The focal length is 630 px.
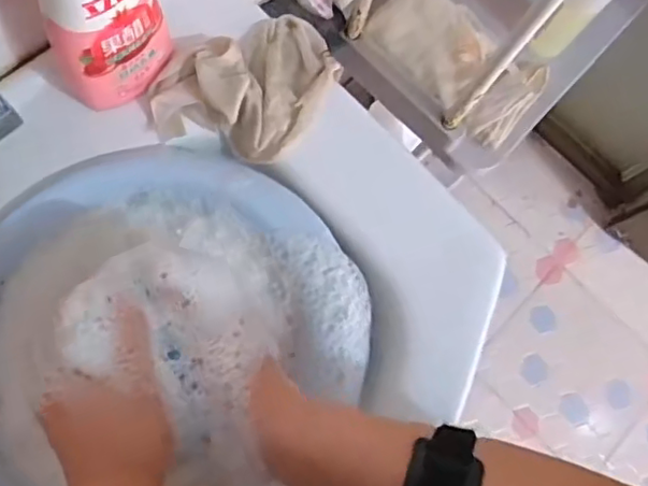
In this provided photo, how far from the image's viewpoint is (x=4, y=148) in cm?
56.3

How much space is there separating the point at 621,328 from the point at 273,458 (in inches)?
46.32

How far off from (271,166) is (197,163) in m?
0.06

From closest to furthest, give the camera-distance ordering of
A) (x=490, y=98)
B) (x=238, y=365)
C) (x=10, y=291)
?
(x=238, y=365) → (x=10, y=291) → (x=490, y=98)

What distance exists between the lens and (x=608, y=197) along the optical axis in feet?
4.71

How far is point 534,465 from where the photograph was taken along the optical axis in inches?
13.95

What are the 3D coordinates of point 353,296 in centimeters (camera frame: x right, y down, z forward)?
(2.1, 3.5, 49.4)

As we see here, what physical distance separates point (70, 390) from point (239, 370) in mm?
87

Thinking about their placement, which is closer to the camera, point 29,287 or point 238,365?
point 238,365

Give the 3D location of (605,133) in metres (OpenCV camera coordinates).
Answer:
(0.595, -0.242, 1.342)

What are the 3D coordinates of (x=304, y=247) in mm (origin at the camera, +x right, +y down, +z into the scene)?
(-16, -1, 488)

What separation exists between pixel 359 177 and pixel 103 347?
0.813ft

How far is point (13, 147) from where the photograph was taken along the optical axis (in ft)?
1.86

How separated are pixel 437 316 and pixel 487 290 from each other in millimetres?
44

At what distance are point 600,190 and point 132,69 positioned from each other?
4.065 ft

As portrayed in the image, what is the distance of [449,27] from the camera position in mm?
803

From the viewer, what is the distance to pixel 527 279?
136.9 centimetres

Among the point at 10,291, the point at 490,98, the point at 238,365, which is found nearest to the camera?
the point at 238,365

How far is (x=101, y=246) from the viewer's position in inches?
19.53

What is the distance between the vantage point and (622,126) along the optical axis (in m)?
1.30

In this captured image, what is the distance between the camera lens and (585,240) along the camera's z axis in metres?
1.39

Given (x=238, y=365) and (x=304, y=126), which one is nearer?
(x=238, y=365)
